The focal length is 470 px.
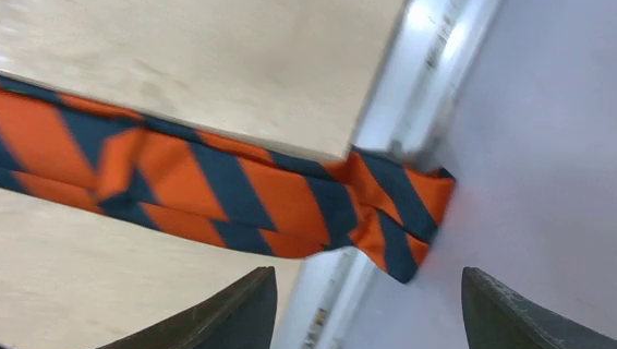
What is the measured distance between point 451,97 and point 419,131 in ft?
0.089

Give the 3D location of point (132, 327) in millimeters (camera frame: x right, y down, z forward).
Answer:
(-100, 88, 293)

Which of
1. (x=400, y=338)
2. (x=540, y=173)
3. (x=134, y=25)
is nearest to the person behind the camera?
(x=540, y=173)

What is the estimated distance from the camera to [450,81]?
0.261m

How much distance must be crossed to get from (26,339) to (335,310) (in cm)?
17.6

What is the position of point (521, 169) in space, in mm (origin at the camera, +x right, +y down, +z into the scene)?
(98, -2, 206)

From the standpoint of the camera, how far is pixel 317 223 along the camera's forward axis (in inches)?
10.32

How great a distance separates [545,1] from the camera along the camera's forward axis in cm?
20.8

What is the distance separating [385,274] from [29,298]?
0.198 metres

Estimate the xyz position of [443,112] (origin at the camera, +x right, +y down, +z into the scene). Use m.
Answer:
(0.079, -0.036, 0.268)

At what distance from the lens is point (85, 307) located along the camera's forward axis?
28.3 cm

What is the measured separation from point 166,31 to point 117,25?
0.066 feet

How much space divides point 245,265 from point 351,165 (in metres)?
0.084

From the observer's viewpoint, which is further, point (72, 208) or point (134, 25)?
point (72, 208)

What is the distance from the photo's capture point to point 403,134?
27.0cm

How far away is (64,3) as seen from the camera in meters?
0.213

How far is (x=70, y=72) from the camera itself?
0.740ft

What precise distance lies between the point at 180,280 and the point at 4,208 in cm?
9.2

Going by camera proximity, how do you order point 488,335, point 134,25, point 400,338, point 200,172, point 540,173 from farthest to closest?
point 400,338 → point 200,172 → point 134,25 → point 540,173 → point 488,335

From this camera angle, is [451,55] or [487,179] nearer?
[487,179]

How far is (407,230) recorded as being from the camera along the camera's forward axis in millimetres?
270

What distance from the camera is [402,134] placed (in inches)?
10.63
